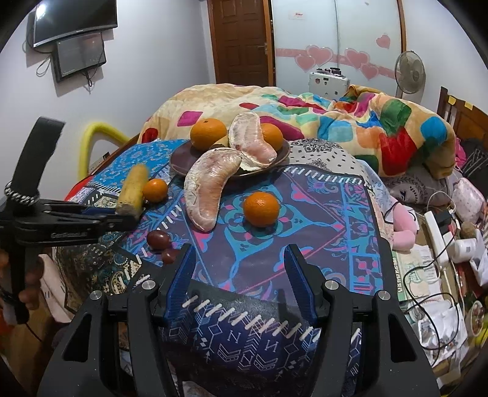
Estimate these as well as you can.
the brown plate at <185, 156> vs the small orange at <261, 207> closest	small orange
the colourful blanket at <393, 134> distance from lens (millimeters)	435
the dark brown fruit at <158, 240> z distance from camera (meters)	0.17
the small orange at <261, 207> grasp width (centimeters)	4
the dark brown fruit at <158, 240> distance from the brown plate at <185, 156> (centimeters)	19
